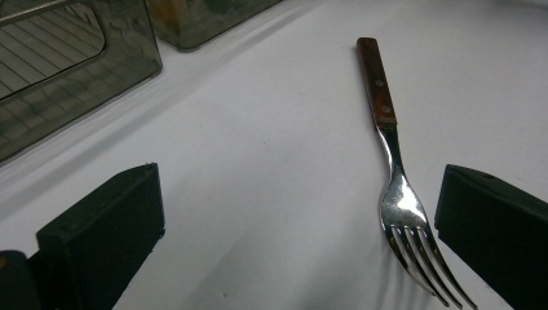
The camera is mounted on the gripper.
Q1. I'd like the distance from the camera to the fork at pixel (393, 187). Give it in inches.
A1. It's about 5.9 in away.

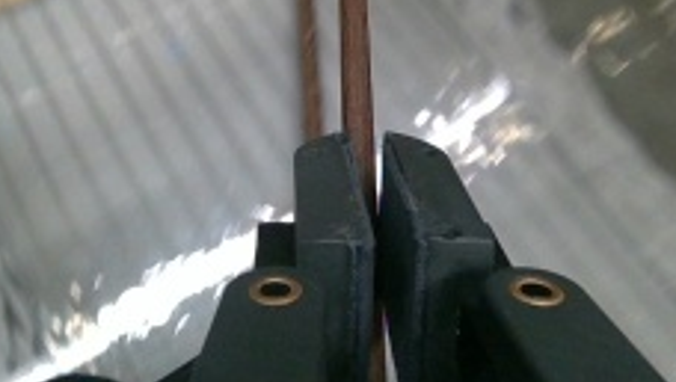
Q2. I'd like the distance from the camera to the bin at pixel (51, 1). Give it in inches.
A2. It's about 7.9 in away.

